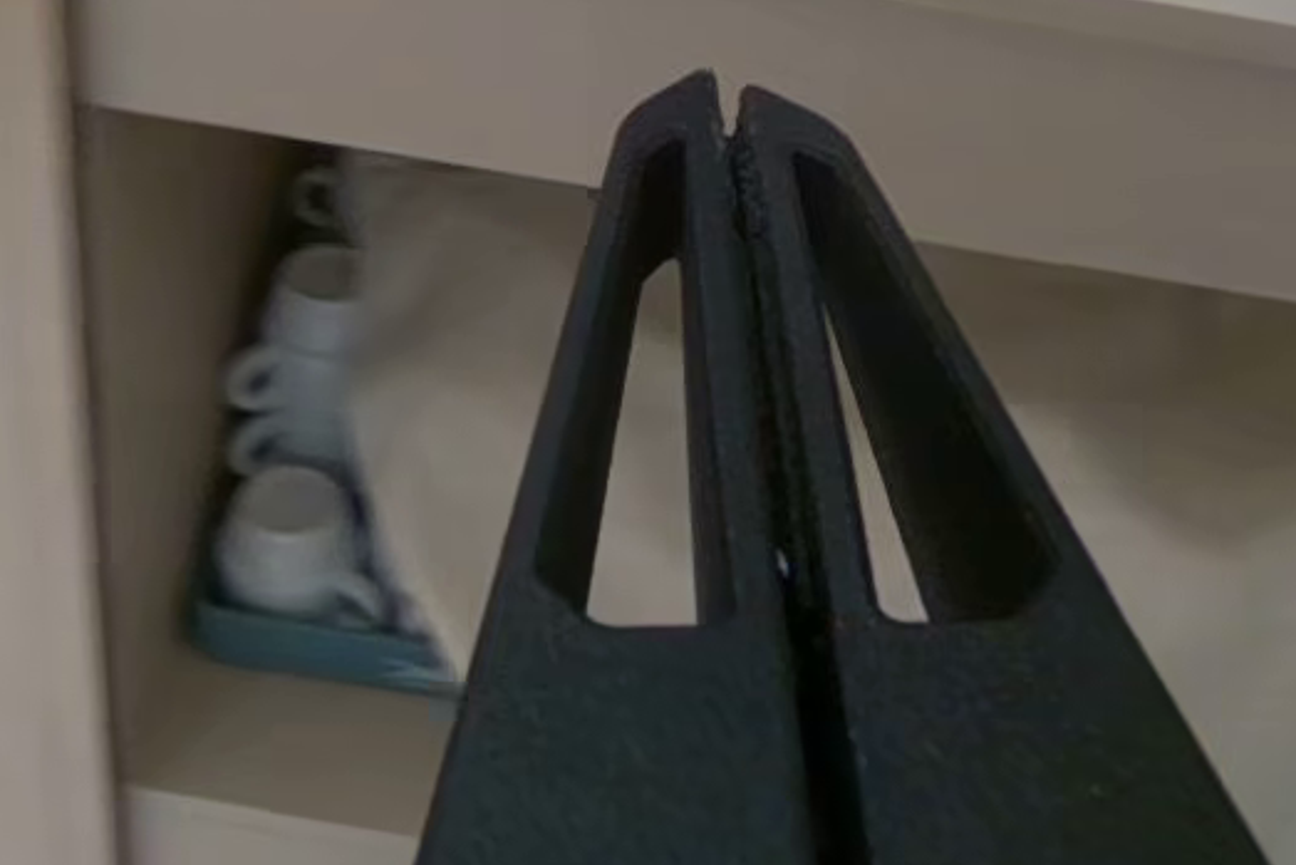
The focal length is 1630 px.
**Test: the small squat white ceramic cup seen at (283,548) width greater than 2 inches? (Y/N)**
Y

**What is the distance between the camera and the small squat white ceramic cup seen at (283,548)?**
32.6 inches

